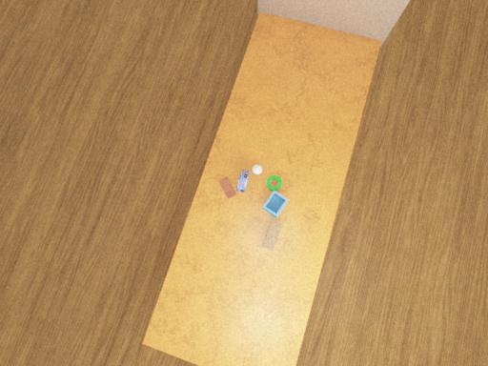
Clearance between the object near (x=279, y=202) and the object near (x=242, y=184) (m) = 0.086
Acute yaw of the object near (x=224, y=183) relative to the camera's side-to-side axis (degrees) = 62
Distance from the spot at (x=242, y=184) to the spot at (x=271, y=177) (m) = 0.129
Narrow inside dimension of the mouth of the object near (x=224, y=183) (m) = 0.036
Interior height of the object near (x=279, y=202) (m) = 0.042
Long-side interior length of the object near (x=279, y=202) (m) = 0.061
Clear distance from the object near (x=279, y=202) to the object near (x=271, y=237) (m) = 0.020
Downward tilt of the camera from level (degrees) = 79
